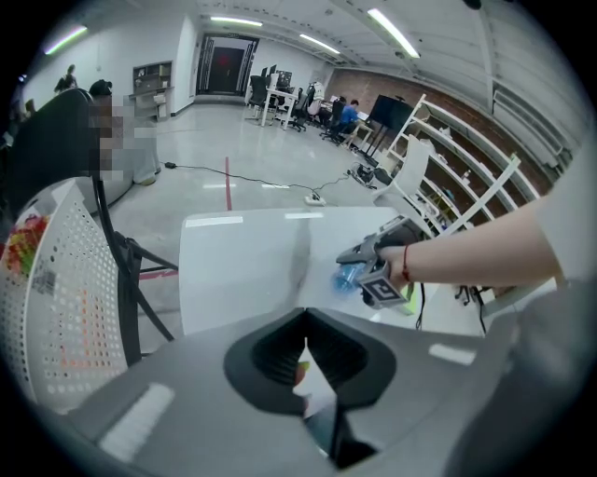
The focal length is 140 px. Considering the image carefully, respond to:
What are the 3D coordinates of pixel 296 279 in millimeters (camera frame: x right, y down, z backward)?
(-16, 96, -313)

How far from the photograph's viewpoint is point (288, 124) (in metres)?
2.813

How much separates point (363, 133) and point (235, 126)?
3269 millimetres

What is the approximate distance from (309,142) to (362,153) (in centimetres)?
175.7

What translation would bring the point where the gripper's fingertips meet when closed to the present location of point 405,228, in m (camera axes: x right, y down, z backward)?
(0.164, -0.069, -0.096)

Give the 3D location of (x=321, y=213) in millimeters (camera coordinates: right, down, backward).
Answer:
(63, -84, -482)

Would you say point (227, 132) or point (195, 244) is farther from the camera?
point (227, 132)

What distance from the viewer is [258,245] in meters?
0.332

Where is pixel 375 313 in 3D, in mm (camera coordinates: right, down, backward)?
(190, 199, -319)

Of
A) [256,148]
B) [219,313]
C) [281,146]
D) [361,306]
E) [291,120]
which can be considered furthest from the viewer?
[291,120]

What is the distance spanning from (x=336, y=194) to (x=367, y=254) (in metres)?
1.381

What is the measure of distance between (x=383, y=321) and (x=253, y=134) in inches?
104.91

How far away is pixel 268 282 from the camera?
11.32 inches

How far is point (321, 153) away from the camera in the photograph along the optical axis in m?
2.241

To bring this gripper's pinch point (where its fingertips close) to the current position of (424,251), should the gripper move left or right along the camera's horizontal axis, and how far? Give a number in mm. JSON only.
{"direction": "right", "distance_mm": 155}

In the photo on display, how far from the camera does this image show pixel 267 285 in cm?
28.4

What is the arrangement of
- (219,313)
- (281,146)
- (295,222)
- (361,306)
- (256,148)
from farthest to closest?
1. (281,146)
2. (256,148)
3. (295,222)
4. (361,306)
5. (219,313)

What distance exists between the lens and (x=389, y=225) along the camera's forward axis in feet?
0.758

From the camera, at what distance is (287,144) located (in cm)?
199.5

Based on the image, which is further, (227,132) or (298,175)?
(227,132)

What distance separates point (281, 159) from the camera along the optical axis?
1.592 meters

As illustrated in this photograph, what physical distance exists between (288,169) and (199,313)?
1.586m

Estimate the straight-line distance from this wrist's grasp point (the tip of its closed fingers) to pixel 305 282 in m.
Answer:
0.213

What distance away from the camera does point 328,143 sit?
287.8 centimetres

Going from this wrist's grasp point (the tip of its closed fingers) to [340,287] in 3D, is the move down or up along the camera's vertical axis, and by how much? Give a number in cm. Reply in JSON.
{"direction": "down", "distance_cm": 5.7}

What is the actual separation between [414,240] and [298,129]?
3.798 m

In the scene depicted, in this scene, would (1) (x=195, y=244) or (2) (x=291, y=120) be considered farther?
(2) (x=291, y=120)
